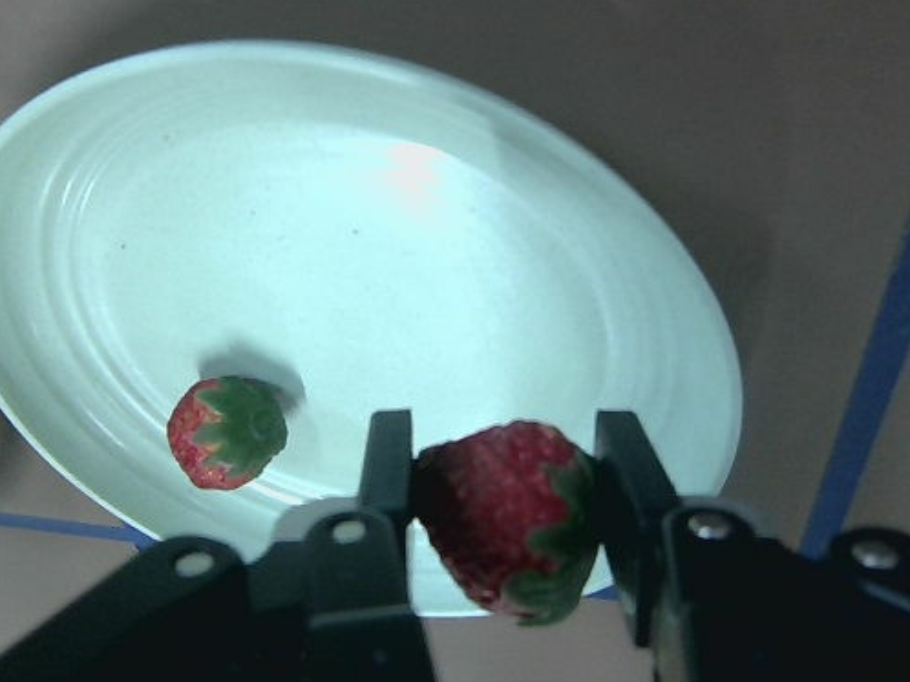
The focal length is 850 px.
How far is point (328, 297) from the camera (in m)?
0.22
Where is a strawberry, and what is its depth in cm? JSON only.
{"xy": [501, 498], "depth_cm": 13.1}
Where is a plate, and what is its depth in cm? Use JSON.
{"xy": [344, 225], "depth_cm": 20.4}
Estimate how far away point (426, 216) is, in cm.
19.7
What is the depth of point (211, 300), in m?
0.23
